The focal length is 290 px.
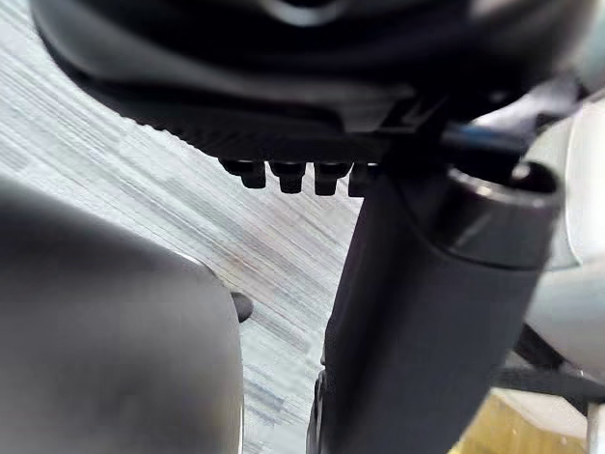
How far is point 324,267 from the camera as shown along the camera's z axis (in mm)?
655

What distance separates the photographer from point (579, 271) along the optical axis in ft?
1.842

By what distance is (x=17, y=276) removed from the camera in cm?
8.1

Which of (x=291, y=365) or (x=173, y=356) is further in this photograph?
(x=291, y=365)

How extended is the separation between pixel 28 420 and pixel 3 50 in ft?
2.331

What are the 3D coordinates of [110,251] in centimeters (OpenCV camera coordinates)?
(-7.2, 0.9, 11.2)

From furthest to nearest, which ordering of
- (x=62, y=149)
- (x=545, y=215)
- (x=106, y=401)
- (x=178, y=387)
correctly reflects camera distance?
(x=62, y=149), (x=178, y=387), (x=106, y=401), (x=545, y=215)

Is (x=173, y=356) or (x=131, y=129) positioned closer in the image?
(x=173, y=356)

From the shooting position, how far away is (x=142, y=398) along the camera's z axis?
95 mm

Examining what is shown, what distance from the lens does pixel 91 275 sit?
0.326 feet

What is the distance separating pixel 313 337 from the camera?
606 mm

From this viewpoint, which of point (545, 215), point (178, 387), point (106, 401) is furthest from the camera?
point (178, 387)

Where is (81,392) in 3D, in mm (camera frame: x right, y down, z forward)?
(-61, 46, 80)

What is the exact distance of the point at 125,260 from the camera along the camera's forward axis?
116 millimetres

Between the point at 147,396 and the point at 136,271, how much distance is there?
1.82 inches

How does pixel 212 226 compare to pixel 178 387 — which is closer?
pixel 178 387

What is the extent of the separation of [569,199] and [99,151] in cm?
95.3

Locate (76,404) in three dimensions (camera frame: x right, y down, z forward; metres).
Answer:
(-0.061, 0.047, 0.077)

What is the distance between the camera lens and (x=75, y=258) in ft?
0.323

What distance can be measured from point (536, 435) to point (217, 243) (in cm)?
56.0

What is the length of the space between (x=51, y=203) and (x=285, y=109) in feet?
0.353

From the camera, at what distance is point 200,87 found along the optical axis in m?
0.043

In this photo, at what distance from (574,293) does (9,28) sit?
119.1 cm
